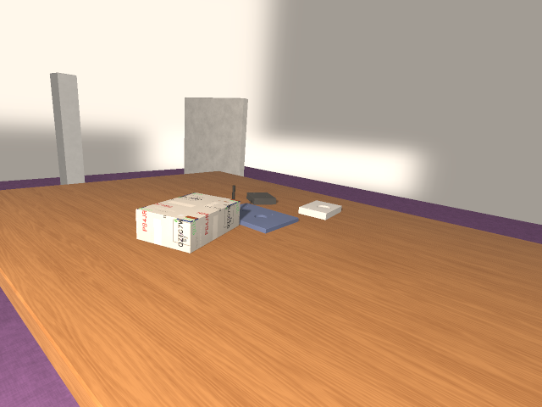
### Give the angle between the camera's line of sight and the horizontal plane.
around 15°

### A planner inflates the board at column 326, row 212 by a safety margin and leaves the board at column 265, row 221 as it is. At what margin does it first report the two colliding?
around 0.054 meters

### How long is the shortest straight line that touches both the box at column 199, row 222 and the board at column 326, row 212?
around 0.175 meters

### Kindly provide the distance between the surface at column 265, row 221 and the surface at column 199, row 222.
around 0.172 meters

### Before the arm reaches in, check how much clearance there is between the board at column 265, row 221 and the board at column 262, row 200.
around 0.024 meters

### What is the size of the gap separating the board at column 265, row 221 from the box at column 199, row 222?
around 0.007 meters

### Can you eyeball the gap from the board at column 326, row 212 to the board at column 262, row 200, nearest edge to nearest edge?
around 0.080 meters

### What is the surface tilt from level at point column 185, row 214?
around 0°

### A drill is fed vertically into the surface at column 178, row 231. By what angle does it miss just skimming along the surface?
around 0°

